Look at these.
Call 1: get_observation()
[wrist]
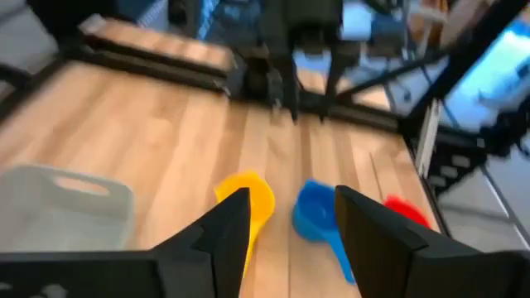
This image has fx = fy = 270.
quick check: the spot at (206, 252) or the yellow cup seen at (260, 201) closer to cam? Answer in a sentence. Of the yellow cup seen at (260, 201) and the spot at (206, 252), the one nearer the lens is the spot at (206, 252).
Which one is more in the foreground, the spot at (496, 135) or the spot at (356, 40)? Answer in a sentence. When the spot at (496, 135) and the spot at (356, 40) are compared by distance to the camera, the closer is the spot at (356, 40).
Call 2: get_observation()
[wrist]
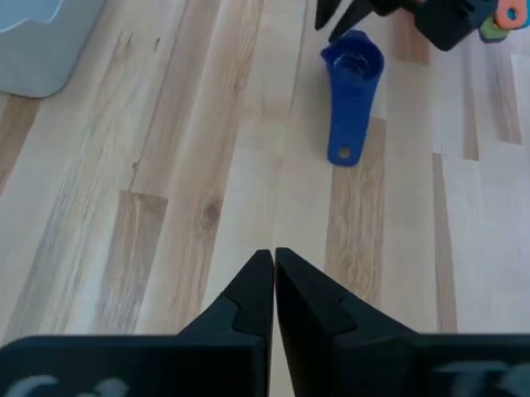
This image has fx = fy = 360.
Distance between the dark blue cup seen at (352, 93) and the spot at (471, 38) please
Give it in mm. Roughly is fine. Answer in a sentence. The direct distance between the dark blue cup seen at (352, 93) and the spot at (471, 38) works out to 175 millimeters.
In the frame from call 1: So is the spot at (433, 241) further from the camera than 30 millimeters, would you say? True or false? true
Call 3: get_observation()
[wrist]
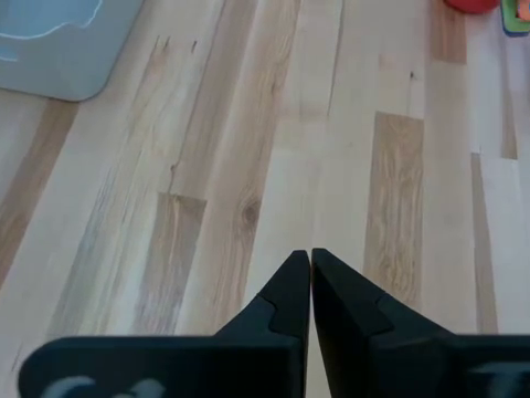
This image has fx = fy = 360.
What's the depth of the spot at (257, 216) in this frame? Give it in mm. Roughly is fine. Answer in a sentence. From the lens, the spot at (257, 216) is about 287 millimeters away.
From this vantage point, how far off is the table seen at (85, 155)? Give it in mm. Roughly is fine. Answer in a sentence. From where the picture was taken, the table seen at (85, 155) is about 303 millimeters away.
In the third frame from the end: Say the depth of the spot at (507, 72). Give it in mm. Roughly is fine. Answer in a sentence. The distance between the lens and the spot at (507, 72) is 2946 millimeters.
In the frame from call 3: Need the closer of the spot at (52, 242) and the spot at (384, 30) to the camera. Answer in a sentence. Of the spot at (52, 242) and the spot at (384, 30), the one in front from the camera's view is the spot at (52, 242).
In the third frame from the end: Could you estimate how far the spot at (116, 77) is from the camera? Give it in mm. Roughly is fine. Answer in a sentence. Seen from the camera, the spot at (116, 77) lies at a depth of 517 millimeters.
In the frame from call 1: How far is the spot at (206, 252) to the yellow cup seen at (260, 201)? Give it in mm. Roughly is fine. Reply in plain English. Straight-line distance, the spot at (206, 252) to the yellow cup seen at (260, 201): 322 millimeters.
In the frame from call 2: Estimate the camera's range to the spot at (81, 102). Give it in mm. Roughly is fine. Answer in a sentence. Seen from the camera, the spot at (81, 102) lies at a depth of 305 millimeters.
